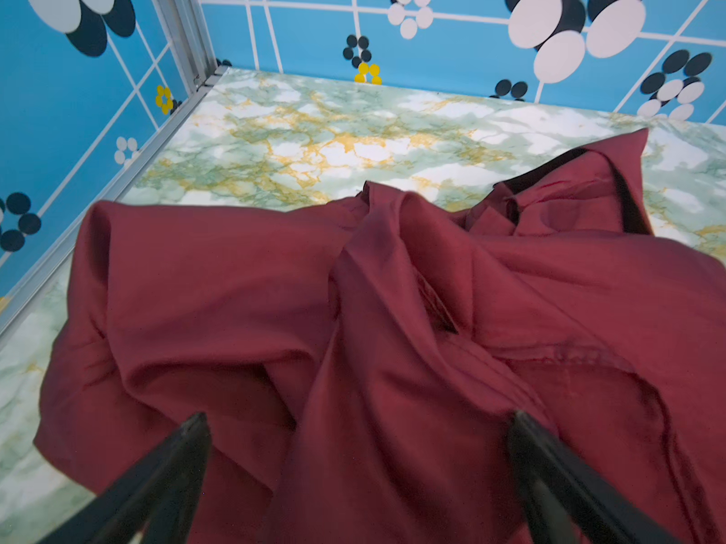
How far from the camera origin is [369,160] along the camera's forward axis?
0.988ft

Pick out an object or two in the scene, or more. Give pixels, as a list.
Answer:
- cloth (374, 306)

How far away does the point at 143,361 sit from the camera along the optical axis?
0.121m

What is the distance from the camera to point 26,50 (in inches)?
9.01

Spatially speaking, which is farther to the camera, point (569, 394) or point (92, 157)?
point (92, 157)

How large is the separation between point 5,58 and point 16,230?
0.411 feet

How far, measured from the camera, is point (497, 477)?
0.095 m

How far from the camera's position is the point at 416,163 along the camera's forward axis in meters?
0.302

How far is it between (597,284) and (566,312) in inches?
0.74

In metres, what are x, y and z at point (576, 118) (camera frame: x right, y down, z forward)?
(0.256, -0.174, 0.364)

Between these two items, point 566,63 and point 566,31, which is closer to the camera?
point 566,31

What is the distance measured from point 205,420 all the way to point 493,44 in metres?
0.464

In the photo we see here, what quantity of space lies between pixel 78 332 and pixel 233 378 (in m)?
0.068

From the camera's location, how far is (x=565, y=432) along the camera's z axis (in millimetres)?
108

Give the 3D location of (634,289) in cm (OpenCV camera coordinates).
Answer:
(10.6, 0.6, 12.3)

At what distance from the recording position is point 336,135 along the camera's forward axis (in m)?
0.318

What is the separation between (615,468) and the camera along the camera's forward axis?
0.103m

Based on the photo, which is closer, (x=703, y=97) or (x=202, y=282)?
(x=202, y=282)
